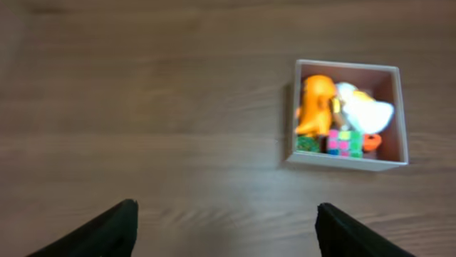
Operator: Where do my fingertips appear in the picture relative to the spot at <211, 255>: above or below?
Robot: Above.
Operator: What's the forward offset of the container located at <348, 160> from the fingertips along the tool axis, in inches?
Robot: 10.9 in.
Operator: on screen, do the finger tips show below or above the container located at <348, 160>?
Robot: Below.
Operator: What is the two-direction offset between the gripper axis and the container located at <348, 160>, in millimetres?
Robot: Right 214 mm; down 161 mm.
